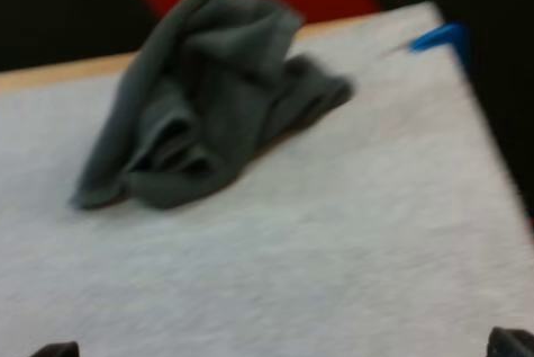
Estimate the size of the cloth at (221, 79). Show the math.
Real span ≈ 22.3 cm
Edge pixels: (80, 181), (299, 24)
Span in pixels = √((299 − 80)² + (181 − 24)²) = 269 px
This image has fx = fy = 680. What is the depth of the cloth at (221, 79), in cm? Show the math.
Distance = focal length × real span ÷ span in pixels = 680 × 22.3 ÷ 269 = 56.4 cm
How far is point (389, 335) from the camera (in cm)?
44.4
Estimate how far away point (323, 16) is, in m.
0.921
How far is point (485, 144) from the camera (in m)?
0.549
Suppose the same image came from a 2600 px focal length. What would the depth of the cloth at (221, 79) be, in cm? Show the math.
Distance = focal length × real span ÷ span in pixels = 2600 × 22.3 ÷ 269 = 215.5 cm
